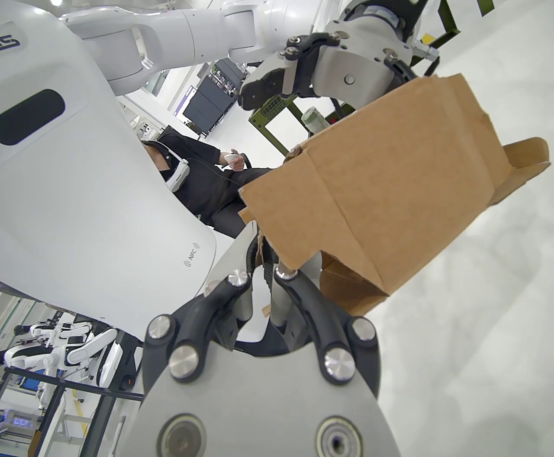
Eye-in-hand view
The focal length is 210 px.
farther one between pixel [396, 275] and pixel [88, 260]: pixel [88, 260]
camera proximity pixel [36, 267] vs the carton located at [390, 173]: the carton located at [390, 173]
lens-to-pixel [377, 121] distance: 91 millimeters
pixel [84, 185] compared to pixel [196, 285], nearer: pixel [84, 185]
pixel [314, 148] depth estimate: 85 millimeters
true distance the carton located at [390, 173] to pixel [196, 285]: 290 millimeters
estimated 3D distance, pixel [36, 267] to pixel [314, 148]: 271 millimeters
